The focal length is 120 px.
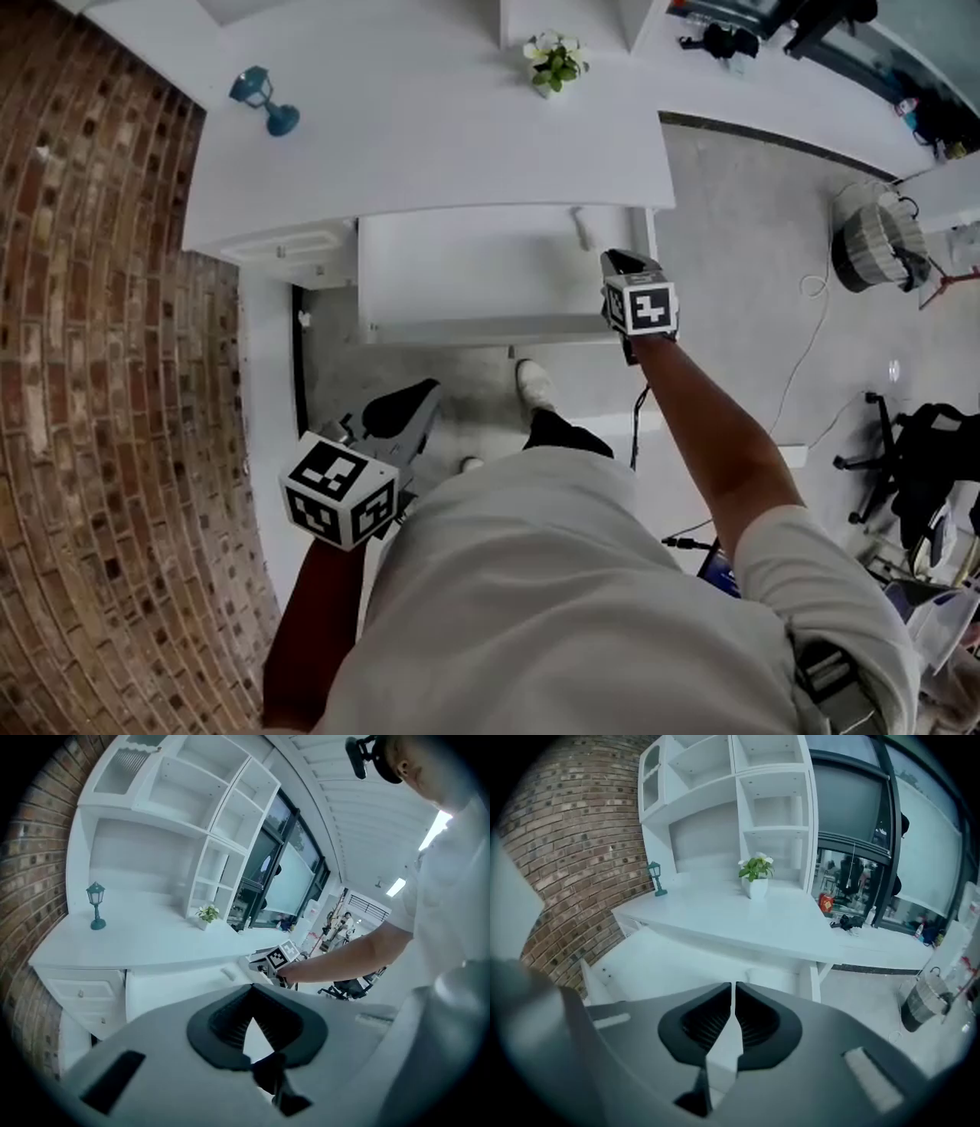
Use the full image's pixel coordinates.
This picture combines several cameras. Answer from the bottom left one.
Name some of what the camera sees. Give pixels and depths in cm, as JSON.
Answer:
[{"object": "small stub", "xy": [227, 975], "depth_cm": 57.6}]

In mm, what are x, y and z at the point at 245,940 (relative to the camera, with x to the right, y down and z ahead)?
(-15, 68, 717)

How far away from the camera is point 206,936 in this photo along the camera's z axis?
596 millimetres

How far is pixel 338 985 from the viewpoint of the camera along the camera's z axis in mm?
1335

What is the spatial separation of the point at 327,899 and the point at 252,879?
296.0cm

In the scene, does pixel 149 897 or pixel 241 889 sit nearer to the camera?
pixel 149 897

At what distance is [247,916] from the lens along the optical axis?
192.0 centimetres

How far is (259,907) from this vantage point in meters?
1.908

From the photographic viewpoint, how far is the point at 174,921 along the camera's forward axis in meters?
0.601

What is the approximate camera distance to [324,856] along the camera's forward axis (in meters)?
2.434

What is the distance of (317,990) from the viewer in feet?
5.381

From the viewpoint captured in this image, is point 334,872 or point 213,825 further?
point 334,872

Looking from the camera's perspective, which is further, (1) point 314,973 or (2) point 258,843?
(2) point 258,843

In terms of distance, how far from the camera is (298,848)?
183.1cm

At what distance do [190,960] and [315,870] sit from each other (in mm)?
3446

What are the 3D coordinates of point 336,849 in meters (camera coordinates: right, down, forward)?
(2.116, -1.905, 1.992)

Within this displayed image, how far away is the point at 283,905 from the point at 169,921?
2291 millimetres

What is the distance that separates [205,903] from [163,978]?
26.52 inches
